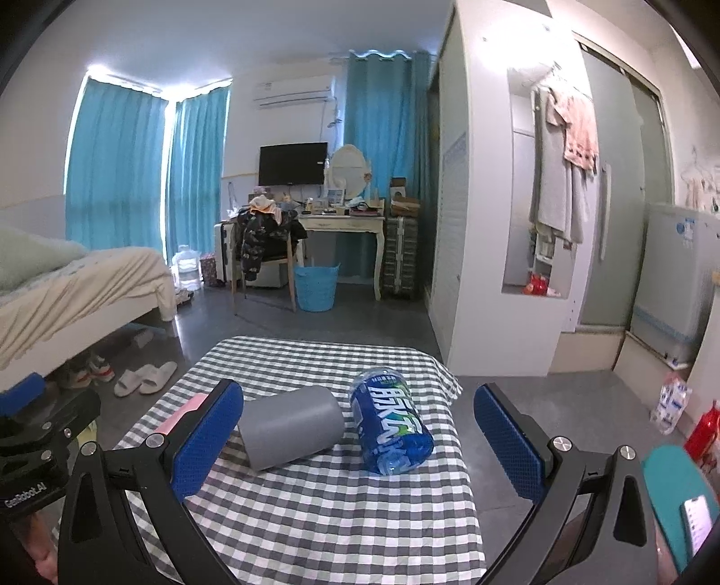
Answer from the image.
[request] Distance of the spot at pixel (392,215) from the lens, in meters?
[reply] 2.276 meters
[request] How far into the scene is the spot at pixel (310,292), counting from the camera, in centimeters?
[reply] 203.4 centimeters
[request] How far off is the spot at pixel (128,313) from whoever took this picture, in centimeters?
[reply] 111.2 centimeters
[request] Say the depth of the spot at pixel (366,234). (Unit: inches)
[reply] 102.6 inches
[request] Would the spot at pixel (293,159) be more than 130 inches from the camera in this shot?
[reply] no
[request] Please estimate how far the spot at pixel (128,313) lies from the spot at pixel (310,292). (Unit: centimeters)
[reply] 128.2 centimeters
